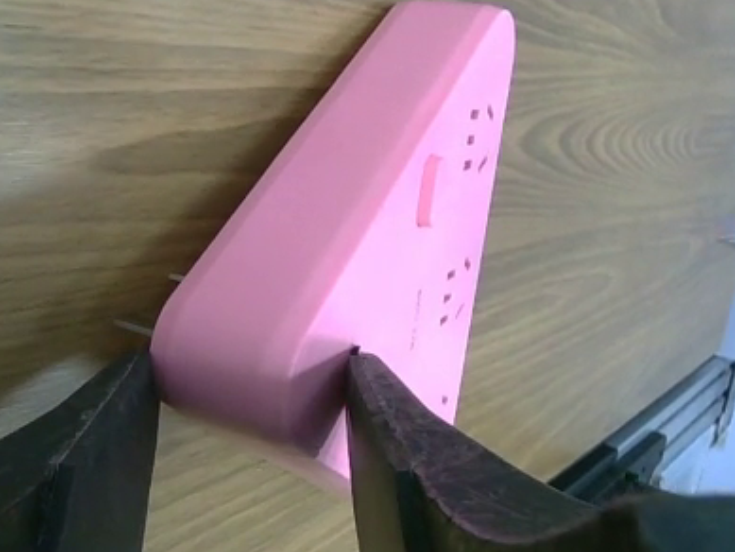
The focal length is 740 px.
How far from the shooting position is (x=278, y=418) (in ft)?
0.418

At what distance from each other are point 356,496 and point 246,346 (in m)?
0.035

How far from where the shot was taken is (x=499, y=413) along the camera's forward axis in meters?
0.343

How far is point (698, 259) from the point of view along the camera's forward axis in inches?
22.34

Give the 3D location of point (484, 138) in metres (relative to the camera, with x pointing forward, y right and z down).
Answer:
(0.201, 0.030, -0.036)

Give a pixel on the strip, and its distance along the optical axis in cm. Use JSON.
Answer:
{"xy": [371, 161], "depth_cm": 15.6}

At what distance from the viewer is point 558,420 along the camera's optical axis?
41.0 cm

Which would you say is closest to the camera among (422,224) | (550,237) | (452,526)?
(452,526)

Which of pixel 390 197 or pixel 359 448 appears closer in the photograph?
pixel 359 448

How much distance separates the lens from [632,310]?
46.9cm

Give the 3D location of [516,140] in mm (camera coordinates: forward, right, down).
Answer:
(290, 56, -51)

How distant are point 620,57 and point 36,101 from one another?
0.292 meters

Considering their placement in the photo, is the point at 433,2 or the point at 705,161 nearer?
the point at 433,2

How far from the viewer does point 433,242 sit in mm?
181

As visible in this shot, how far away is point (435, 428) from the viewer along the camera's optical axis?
102 millimetres

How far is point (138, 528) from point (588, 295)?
31.5 cm

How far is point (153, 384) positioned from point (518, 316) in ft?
0.732

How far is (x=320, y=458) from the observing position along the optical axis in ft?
0.467
